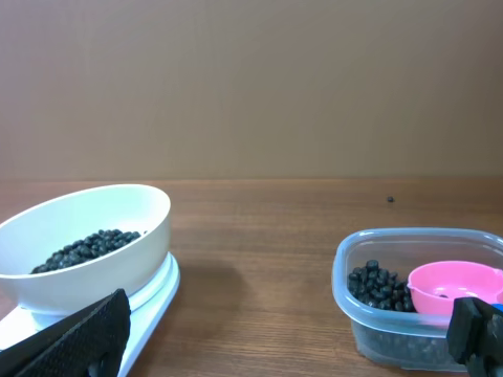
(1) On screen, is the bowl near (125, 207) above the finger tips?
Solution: yes
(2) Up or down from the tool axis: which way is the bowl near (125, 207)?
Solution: down
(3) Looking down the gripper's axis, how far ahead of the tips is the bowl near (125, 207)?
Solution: 28.3 cm
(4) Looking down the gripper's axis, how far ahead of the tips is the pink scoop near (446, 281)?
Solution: 17.0 cm
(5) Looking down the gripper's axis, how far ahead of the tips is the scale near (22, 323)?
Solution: 16.5 cm
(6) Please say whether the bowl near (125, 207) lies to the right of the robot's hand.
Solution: no
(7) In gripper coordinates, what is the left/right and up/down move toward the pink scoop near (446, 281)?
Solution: right 13.5 cm, down 13.1 cm
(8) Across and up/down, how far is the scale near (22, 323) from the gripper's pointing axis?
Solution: left 26.1 cm, down 18.0 cm
